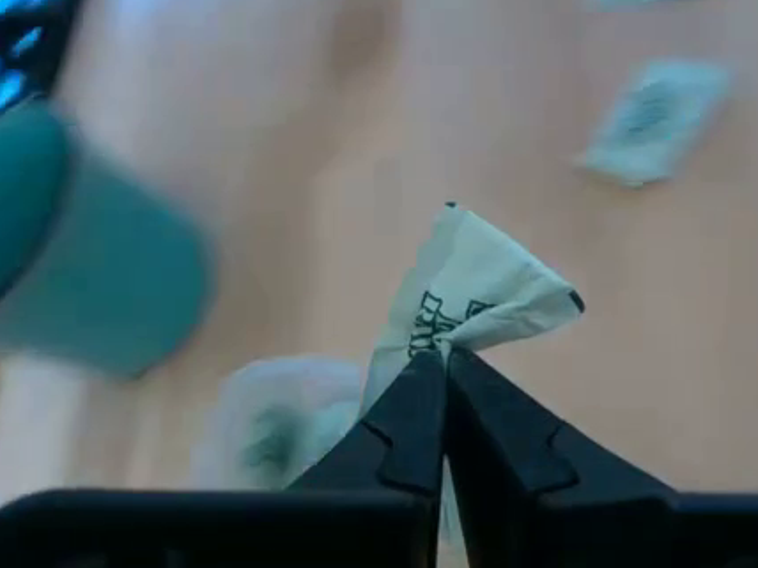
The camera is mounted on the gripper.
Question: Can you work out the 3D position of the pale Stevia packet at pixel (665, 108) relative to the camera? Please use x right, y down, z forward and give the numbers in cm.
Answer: (10.9, -6.9, 22.9)

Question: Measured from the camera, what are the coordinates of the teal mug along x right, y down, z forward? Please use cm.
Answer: (-13.1, -0.8, 21.1)

